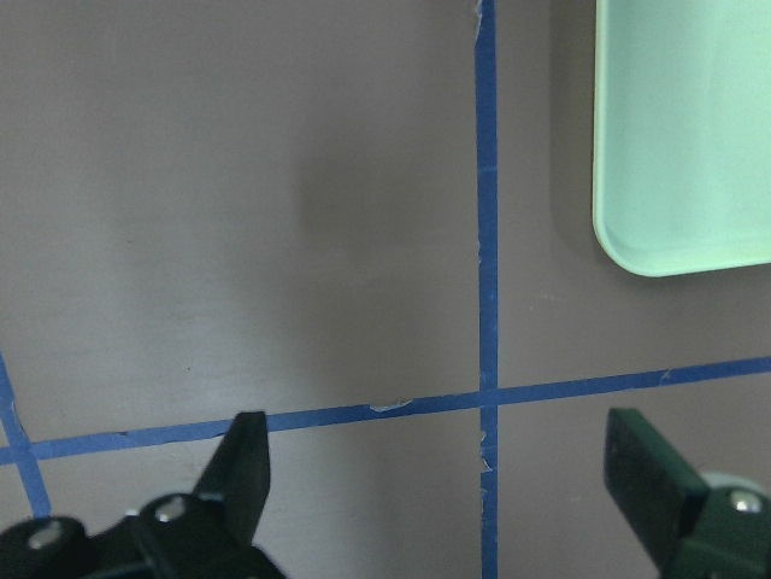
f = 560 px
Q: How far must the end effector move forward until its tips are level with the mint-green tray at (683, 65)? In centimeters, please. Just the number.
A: 13.0
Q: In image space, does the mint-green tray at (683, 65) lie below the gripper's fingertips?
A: no
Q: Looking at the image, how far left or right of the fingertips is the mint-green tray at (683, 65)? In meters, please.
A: right: 0.119
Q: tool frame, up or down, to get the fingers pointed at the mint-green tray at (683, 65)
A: up
